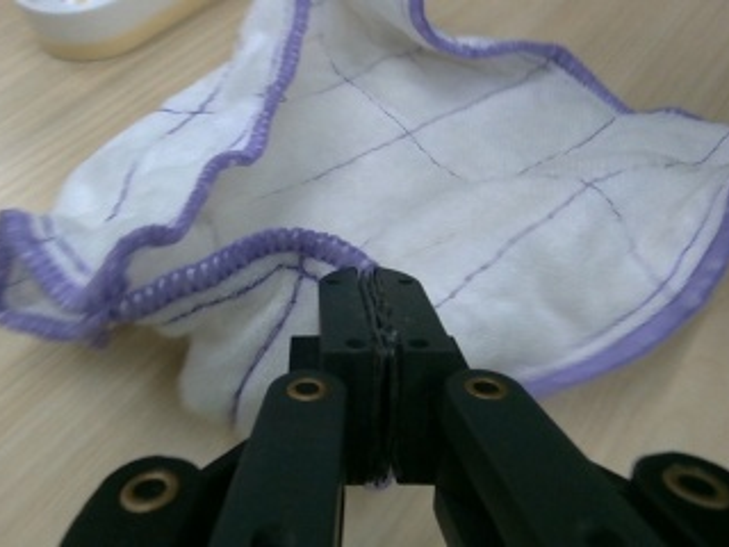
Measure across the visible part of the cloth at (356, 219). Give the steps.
Actual size ~ 19.5 cm
Edge pixels: (136, 121), (648, 350)
Size in pixels = sqrt((648 - 136)**2 + (350 - 121)**2) = 561 px
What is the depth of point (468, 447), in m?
0.06
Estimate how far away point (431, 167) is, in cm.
19.2
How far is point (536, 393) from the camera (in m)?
0.12
